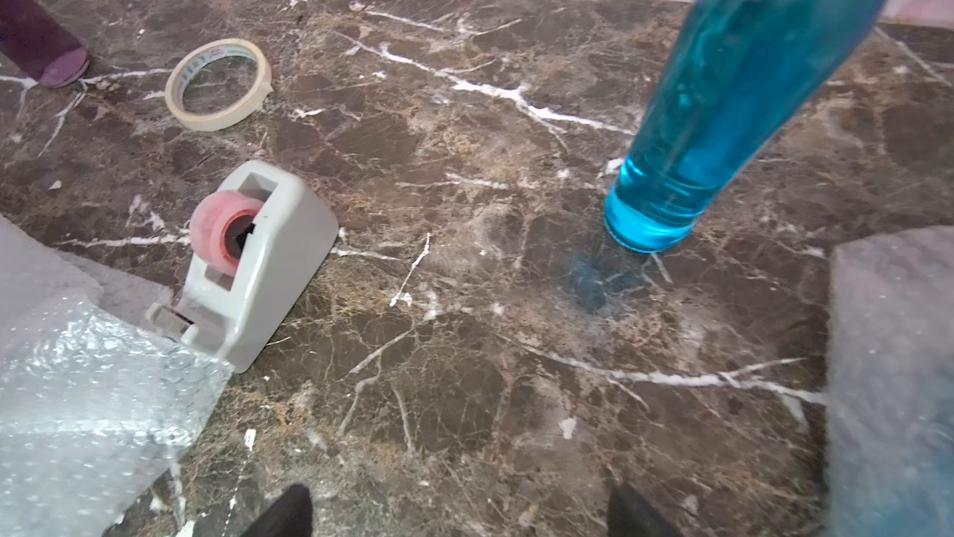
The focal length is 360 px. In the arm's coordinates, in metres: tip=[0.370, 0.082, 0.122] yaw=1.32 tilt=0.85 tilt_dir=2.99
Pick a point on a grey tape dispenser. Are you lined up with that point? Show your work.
Grey tape dispenser: at (257, 261)
Where the gripper would land, going straight down: (479, 479)
Offset right in the picture ≈ -0.127 m
Offset up in the picture ≈ 0.109 m
Picture right, in the arm's axes = (cos(yaw), sin(yaw)) = (cos(1.32), sin(1.32)) = (0.248, 0.969)
Picture up, in the arm's axes = (-sin(yaw), cos(yaw)) = (-0.969, 0.248)
Move = offset right × picture right + offset up × picture up = -0.127 × (0.248, 0.969) + 0.109 × (-0.969, 0.248) = (-0.137, -0.096) m
Target = tip + move = (0.370, 0.082) + (-0.137, -0.096) = (0.233, -0.014) m
Length of the move = √((-0.137)² + (-0.096)²) = 0.167 m
Lined up (within 0.02 m)? 0.167 ≥ 0.02, so no
